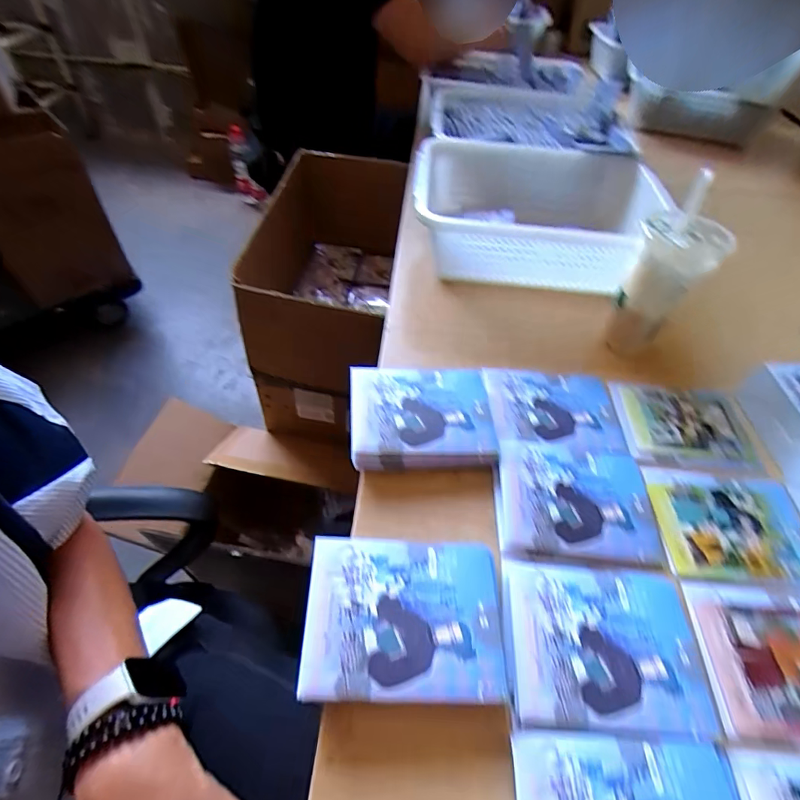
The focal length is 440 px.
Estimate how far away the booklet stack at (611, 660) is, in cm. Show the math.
Edge pixels: (506, 649), (698, 650)
Physical size ≈ 15.1 cm
Size in pixels = √((698 − 506)² + (650 − 649)²) = 192 px
Depth = focal length × physical size ÷ size in pixels = 440 × 15.1 ÷ 192 = 34.6 cm
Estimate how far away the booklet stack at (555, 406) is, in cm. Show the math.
Edge pixels: (484, 370), (626, 453)
Physical size ≈ 18.5 cm
Size in pixels = √((626 − 484)² + (453 − 370)²) = 164 px
Depth = focal length × physical size ÷ size in pixels = 440 × 18.5 ÷ 164 = 49.6 cm
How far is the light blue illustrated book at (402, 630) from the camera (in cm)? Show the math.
Edge pixels: (305, 620), (501, 620)
Physical size ≈ 14.9 cm
Size in pixels = 501 − 305 = 196 px
Depth = focal length × physical size ÷ size in pixels = 440 × 14.9 ÷ 196 = 33.4 cm
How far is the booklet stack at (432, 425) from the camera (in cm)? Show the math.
Edge pixels: (350, 421), (493, 421)
Physical size ≈ 15.1 cm
Size in pixels = 493 − 350 = 143 px
Depth = focal length × physical size ÷ size in pixels = 440 × 15.1 ÷ 143 = 46.5 cm
